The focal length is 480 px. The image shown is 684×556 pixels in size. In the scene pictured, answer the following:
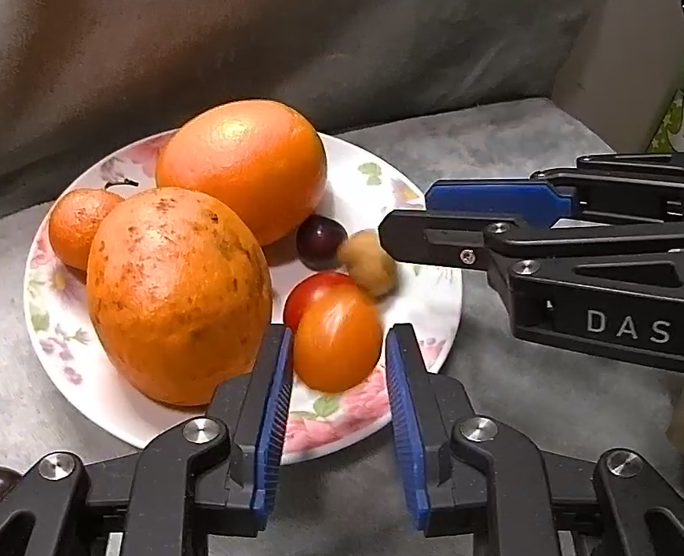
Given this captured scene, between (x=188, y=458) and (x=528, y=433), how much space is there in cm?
15.0

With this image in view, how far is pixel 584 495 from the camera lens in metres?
0.070

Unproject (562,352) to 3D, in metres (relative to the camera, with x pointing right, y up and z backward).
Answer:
(0.103, -0.037, -0.210)

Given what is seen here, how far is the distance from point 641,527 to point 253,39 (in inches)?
10.08

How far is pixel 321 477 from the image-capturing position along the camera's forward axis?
163 millimetres

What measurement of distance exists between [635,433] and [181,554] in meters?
0.200

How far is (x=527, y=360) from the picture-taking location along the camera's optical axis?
20.6cm

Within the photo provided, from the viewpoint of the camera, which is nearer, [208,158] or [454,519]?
[454,519]

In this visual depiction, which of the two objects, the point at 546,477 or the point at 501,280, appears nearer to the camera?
the point at 546,477

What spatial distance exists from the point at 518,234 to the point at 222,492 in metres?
0.100

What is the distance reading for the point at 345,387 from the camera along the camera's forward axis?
0.167 metres

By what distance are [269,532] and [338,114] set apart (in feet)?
0.803

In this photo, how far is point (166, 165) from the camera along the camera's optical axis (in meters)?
0.185

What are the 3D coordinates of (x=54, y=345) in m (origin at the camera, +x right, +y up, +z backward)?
(-0.102, -0.027, -0.151)

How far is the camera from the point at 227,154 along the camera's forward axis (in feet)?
0.587

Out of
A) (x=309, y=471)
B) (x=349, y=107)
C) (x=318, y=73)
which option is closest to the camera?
(x=309, y=471)

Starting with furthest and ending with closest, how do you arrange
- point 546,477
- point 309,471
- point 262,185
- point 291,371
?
point 262,185, point 309,471, point 291,371, point 546,477

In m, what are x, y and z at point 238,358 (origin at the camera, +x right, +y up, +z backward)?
(-0.031, -0.025, -0.142)

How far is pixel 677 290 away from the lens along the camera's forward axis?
8.4cm

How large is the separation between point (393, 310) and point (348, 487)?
0.243ft

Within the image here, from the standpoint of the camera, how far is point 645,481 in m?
0.064

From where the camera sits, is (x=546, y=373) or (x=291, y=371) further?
(x=546, y=373)

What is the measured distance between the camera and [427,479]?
0.247 feet
